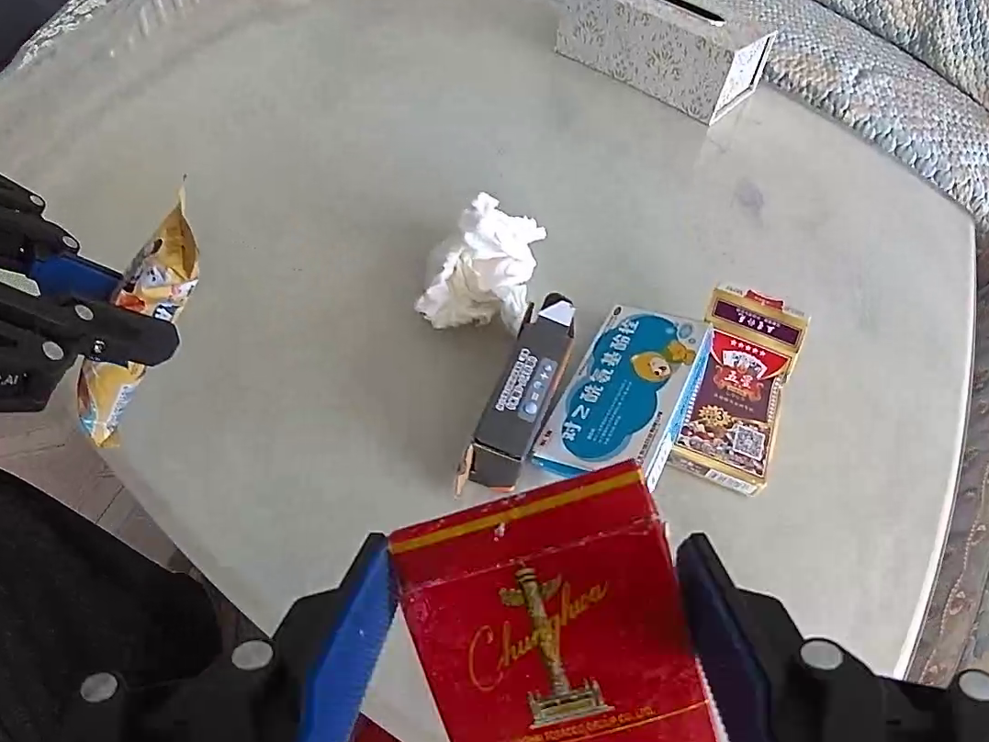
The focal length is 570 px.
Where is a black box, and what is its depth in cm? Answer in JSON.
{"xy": [512, 420], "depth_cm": 25.2}
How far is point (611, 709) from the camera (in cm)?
9.9
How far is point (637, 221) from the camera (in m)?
0.393
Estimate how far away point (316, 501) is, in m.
0.278
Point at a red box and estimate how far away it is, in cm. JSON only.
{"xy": [543, 611], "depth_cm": 10.4}
